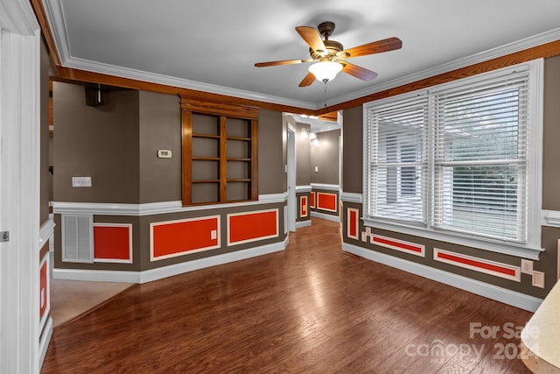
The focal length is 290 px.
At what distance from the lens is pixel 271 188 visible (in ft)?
15.3

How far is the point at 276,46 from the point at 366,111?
6.46 ft

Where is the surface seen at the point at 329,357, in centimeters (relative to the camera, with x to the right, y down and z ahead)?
(35, 122, 204)

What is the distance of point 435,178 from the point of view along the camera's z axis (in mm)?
3443

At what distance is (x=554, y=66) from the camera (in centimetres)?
254

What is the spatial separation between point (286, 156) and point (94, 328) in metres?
3.70

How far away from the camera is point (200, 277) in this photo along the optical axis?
11.8ft

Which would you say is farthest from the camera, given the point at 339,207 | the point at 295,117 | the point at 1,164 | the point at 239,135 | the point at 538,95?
the point at 339,207

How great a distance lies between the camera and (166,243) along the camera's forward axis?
363 cm

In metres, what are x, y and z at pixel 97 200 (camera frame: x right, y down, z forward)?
(-2.17, 0.16, 3.41)

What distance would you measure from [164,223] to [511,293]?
3.87 m

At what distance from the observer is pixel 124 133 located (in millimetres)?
3398

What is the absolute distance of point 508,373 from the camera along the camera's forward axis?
6.21ft

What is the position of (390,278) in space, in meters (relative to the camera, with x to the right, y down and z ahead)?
(1.35, 1.12, 3.50)

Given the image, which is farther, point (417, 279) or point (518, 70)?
point (417, 279)

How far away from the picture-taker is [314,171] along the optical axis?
783cm

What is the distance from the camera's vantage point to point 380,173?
4.14 meters

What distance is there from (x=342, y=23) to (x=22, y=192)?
8.39 feet

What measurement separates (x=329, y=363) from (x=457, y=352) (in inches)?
38.1

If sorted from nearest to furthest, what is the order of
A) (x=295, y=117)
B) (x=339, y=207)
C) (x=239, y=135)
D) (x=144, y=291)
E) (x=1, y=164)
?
(x=1, y=164) < (x=144, y=291) < (x=239, y=135) < (x=295, y=117) < (x=339, y=207)

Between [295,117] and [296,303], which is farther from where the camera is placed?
[295,117]

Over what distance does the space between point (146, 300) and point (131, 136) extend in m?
1.87
